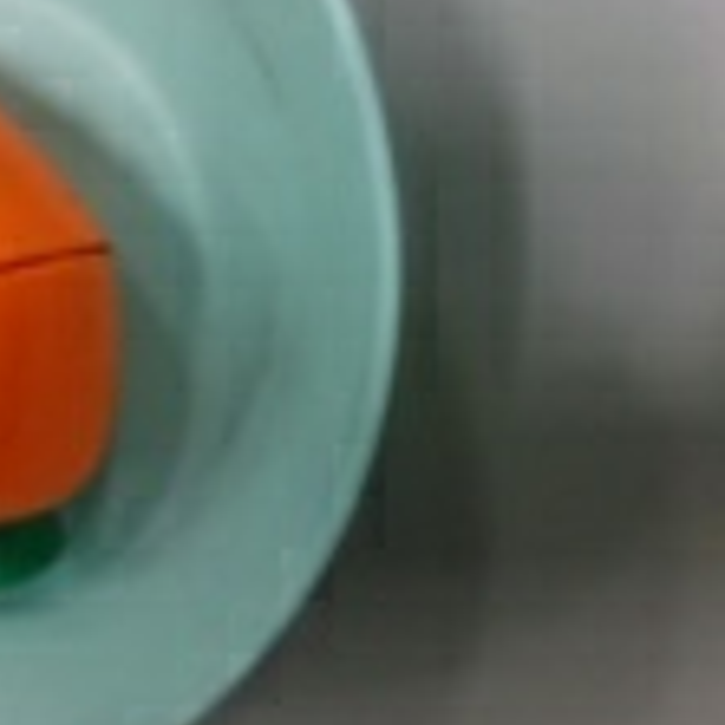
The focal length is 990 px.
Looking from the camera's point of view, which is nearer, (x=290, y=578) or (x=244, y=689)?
(x=290, y=578)

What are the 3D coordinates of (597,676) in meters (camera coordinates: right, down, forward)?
(0.037, 0.050, 0.155)

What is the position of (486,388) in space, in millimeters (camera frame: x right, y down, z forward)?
(19, 4, 150)

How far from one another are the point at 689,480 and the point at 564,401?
0.073ft

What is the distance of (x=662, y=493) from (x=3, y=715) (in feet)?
0.319

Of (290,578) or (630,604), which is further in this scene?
(630,604)

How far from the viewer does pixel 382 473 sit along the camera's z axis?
6.04 inches

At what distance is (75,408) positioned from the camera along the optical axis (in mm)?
129

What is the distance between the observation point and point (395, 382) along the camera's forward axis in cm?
15.1

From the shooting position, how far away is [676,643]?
15.3 cm

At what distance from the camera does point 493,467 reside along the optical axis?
0.152m

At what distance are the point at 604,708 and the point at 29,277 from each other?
10.8 cm

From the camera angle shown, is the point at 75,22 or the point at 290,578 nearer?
the point at 290,578

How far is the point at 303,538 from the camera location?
0.110 m

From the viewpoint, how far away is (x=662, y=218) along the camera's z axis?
14.5 cm

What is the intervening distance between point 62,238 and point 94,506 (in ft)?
0.141

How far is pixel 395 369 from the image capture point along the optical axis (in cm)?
15.0
